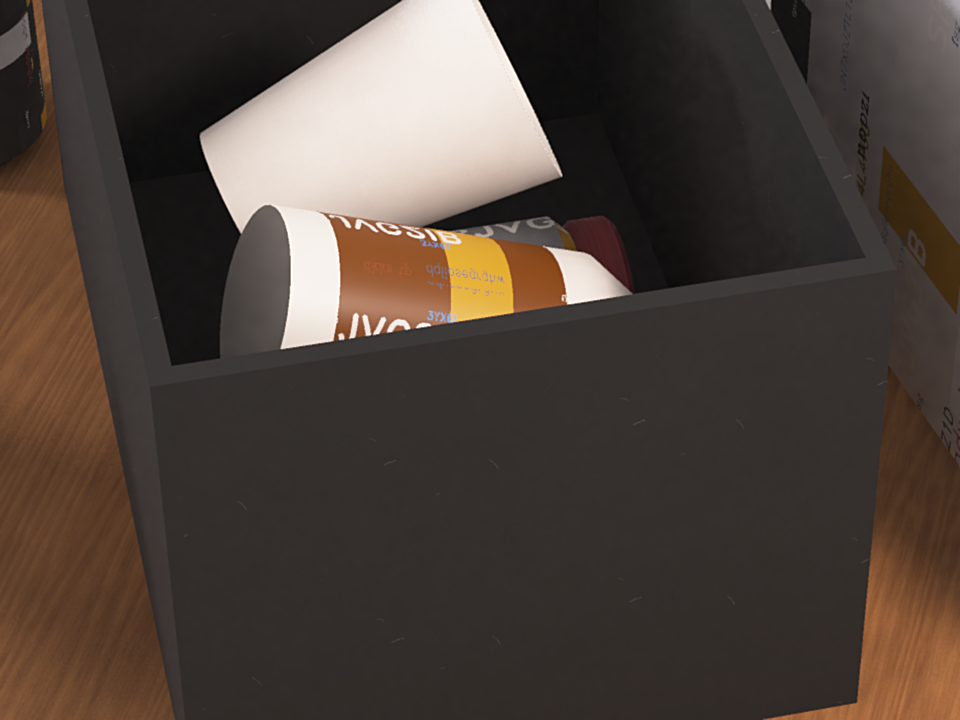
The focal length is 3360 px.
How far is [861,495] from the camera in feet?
3.102

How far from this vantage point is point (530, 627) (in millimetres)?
951

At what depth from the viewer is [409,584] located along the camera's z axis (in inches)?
36.57

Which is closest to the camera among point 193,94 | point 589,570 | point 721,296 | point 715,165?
point 721,296

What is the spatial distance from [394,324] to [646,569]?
0.104 m

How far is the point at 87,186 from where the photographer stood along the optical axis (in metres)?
1.022

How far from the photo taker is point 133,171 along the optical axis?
1.186 metres

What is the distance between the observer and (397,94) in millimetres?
1015

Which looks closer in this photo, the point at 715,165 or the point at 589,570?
the point at 589,570

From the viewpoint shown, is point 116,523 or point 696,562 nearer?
point 696,562

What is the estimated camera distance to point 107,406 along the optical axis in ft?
3.630

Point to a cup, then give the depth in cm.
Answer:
(387, 125), 101.5 cm

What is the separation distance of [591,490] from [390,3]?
0.973 ft

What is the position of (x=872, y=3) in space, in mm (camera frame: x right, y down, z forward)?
(123, -112, 1053)

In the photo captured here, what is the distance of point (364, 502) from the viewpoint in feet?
2.967

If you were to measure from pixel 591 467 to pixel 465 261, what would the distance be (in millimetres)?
104

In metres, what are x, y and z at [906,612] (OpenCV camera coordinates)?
(0.131, 0.078, 1.032)

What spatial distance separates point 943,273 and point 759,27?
0.407ft
